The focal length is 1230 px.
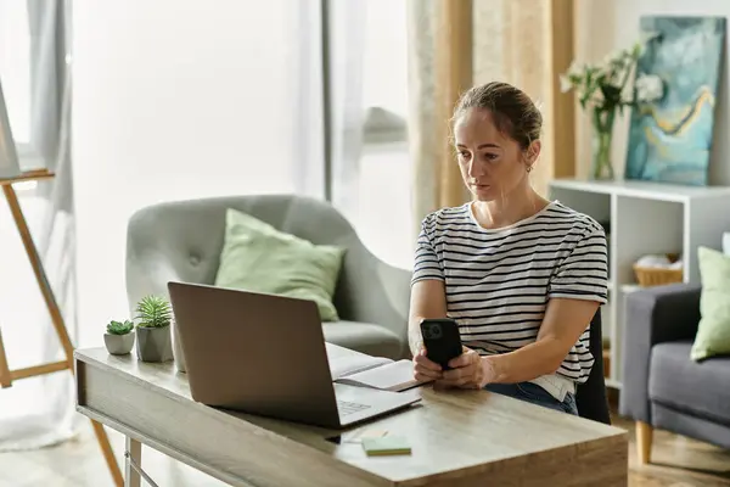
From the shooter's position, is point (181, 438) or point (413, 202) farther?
point (413, 202)

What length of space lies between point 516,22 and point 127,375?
284cm

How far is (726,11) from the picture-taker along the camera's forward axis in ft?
14.3

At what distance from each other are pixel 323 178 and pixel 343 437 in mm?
2786

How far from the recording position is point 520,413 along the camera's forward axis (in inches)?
79.0

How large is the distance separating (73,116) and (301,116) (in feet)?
2.87

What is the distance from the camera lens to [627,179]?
464cm

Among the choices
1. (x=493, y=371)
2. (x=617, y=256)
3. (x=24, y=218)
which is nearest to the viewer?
(x=493, y=371)

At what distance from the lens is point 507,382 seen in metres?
2.29

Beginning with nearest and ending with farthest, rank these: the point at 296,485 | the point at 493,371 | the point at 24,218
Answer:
the point at 296,485, the point at 493,371, the point at 24,218

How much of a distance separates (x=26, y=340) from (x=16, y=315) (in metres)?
0.09

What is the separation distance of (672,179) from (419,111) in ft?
3.14

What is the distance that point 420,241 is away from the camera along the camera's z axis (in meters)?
2.60

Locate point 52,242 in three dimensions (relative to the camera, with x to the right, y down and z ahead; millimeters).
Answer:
(-1011, -2, 4000)

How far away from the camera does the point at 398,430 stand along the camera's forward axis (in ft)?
6.35

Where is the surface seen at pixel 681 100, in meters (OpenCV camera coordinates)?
(1.14, -0.52, 4.45)

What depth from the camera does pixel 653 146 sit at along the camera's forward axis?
4555mm

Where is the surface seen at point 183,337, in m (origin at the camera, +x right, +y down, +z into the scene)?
(-0.31, 0.16, 2.09)

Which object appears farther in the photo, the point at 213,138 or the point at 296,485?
the point at 213,138

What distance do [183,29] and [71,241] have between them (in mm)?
829

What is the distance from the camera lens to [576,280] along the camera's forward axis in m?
2.34

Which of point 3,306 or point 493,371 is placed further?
point 3,306

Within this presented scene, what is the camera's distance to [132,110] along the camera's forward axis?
4180mm
